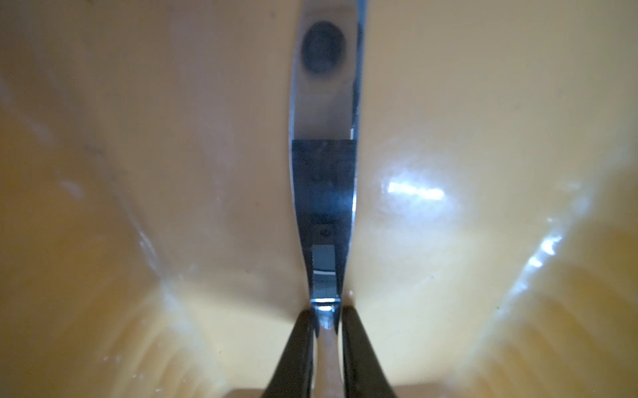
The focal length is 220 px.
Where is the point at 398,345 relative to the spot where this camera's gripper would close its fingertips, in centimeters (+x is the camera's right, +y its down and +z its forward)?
(3.7, 1.5, 1.2)

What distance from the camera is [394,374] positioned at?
0.12 meters

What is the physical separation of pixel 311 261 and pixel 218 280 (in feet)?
0.11

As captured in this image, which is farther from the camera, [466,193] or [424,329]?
[424,329]

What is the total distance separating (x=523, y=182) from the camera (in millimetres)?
61

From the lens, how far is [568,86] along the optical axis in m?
0.05

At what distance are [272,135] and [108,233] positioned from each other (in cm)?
5.2

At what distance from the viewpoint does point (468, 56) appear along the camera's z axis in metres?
0.04

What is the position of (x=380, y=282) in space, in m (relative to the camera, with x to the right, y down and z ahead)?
(0.021, 0.029, 0.081)

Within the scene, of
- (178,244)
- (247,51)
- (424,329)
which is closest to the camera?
(247,51)

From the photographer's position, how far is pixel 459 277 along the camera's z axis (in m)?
0.08

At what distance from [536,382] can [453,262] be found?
2.34 inches

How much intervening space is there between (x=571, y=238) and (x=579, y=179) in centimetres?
1.9

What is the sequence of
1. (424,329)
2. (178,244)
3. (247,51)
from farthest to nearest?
(424,329)
(178,244)
(247,51)

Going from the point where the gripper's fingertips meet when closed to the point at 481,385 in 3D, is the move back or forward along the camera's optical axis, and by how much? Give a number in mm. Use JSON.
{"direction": "forward", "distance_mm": 18}

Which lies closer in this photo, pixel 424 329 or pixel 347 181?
pixel 347 181

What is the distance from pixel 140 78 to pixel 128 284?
0.06 m

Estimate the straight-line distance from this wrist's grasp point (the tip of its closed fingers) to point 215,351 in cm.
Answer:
5.3

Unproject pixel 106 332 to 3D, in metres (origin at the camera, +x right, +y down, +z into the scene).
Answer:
(-0.062, 0.037, 0.065)

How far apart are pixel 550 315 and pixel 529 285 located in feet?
0.03

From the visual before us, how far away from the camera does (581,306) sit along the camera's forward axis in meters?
0.07

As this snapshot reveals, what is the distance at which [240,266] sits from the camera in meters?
0.07

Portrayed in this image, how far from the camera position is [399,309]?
0.299 feet

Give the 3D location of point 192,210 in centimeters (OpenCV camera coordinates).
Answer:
(-3.6, 0.4, 6.3)

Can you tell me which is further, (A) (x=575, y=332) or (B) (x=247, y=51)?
(A) (x=575, y=332)

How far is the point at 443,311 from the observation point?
0.09 meters

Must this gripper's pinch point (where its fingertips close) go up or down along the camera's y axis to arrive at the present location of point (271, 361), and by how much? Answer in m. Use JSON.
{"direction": "down", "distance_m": 0.027}
